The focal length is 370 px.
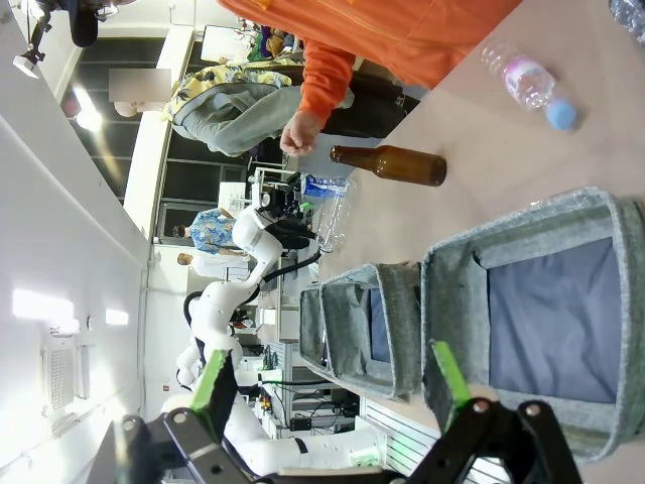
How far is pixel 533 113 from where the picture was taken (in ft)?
1.24

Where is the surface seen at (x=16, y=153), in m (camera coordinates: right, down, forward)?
(-1.972, -0.610, 1.671)

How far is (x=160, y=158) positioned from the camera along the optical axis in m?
5.57

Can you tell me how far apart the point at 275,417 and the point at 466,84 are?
2.52 m

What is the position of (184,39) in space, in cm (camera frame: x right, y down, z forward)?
(-284.2, -429.4, 622.9)

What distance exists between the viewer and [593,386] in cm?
26.8

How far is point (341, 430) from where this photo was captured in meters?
2.45

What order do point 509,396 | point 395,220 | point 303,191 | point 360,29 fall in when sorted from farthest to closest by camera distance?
point 303,191 → point 395,220 → point 360,29 → point 509,396

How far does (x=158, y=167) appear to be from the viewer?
5529mm

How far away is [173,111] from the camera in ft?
3.77

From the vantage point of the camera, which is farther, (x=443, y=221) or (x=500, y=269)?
(x=443, y=221)

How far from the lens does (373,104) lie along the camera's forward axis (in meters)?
1.34

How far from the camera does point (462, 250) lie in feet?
1.51

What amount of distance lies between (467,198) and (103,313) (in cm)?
414.1

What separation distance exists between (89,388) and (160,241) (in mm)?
3164

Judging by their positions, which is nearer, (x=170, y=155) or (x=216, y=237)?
(x=216, y=237)

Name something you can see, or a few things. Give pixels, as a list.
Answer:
- basket (525, 230)

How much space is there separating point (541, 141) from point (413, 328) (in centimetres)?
32.8
